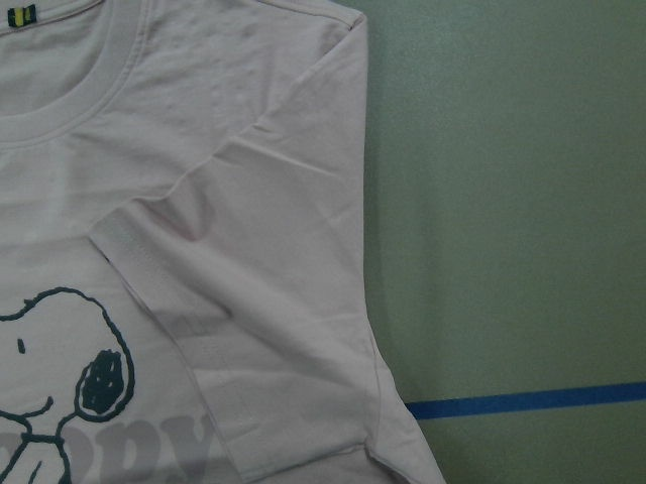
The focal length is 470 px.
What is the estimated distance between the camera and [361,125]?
0.867 feet

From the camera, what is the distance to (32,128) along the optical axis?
0.897 ft

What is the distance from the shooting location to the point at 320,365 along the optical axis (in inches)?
10.08

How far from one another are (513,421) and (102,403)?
0.230 metres

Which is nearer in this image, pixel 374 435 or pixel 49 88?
pixel 374 435

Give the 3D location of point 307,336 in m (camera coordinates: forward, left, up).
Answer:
(0.257, 0.009, -0.053)

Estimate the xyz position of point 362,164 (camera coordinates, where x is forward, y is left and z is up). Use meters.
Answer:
(0.264, -0.022, 0.043)

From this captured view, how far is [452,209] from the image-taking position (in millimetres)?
261

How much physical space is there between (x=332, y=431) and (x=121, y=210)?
172 millimetres

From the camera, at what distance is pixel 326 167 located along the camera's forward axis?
0.265 m

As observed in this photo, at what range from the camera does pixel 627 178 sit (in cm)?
25.7

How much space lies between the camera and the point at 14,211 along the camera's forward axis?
27.2 centimetres

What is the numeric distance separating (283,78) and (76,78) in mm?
122

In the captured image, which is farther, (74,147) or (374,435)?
(74,147)

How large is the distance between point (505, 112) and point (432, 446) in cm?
19.0

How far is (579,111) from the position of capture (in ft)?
0.852

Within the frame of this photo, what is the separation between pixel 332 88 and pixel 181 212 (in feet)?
0.366

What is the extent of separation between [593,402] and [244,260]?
0.678 ft

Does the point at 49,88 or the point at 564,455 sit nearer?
the point at 564,455

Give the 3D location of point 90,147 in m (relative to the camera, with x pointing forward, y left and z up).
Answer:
(0.271, 0.136, 0.054)

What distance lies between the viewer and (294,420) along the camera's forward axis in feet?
0.842
